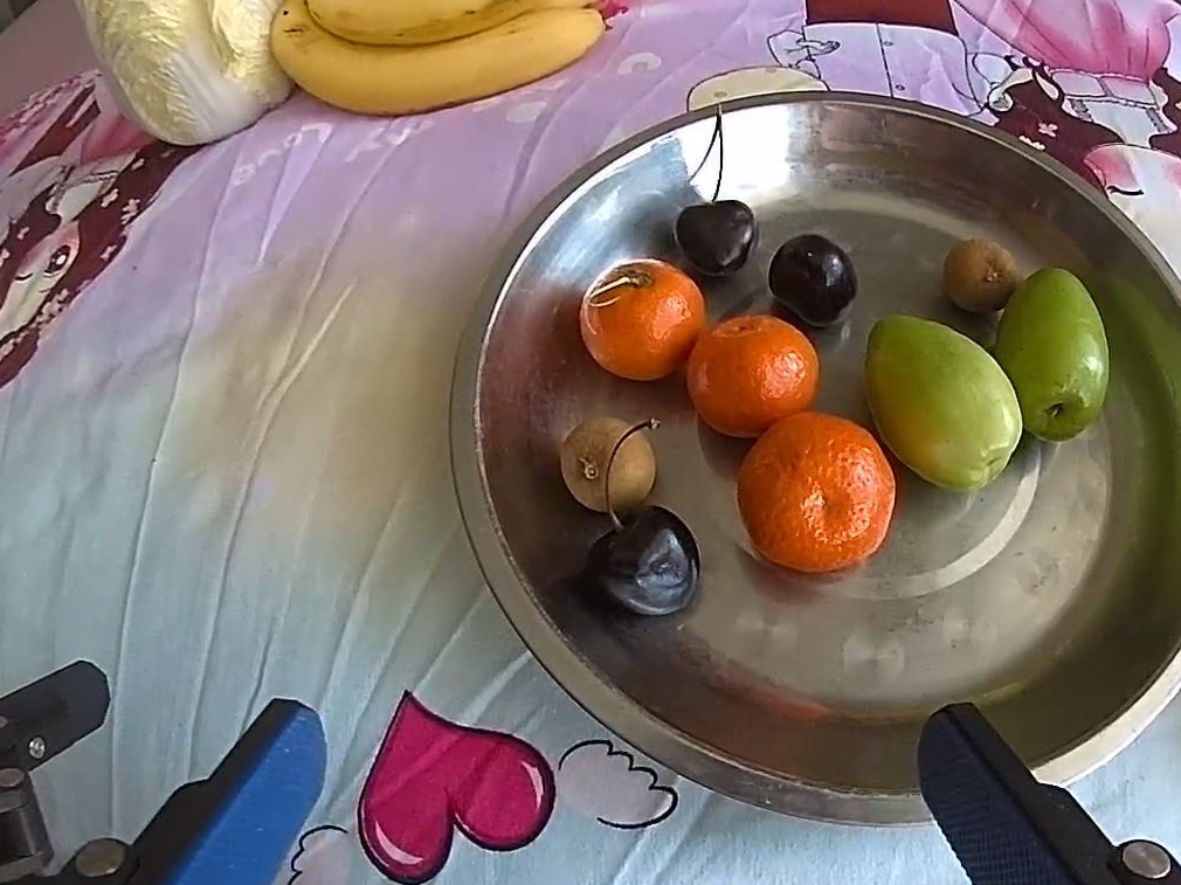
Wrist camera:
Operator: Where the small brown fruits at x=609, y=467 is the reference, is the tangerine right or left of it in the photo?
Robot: right
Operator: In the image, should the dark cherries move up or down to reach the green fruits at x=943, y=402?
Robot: up
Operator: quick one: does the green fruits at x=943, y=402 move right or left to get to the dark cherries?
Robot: left
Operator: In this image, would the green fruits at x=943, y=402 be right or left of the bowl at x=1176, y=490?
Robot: left
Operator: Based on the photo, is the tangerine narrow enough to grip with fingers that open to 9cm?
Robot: Yes.
